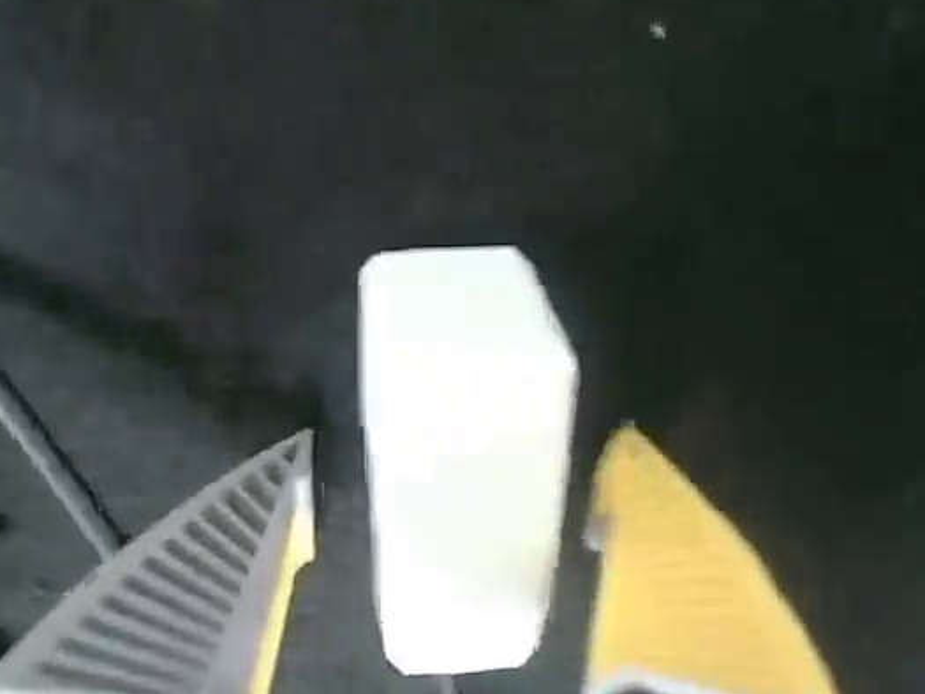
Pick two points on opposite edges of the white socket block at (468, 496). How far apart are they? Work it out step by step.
Actual size ≈ 5.9 cm
Endpoints: (468, 247), (468, 671)
Size in pixels = 671 − 247 = 424 px
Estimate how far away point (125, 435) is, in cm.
12.4
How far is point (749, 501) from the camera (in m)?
0.13
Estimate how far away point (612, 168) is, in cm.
10.4
